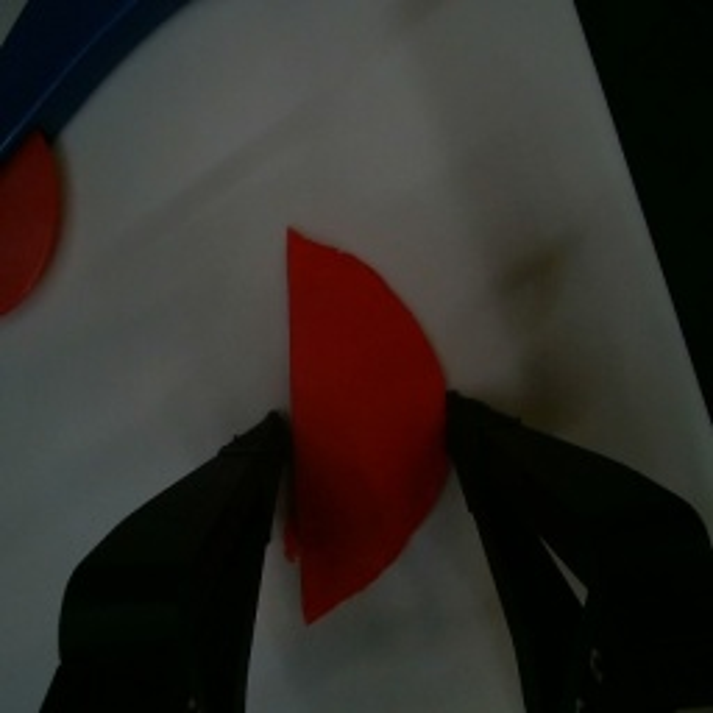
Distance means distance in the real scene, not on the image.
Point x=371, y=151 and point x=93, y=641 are 0.120 metres apart.
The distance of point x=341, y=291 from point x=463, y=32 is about 0.072 metres.
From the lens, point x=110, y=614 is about 0.069 metres away.
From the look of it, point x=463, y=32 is 0.136 metres from the camera.
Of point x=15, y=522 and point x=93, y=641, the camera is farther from point x=15, y=522.
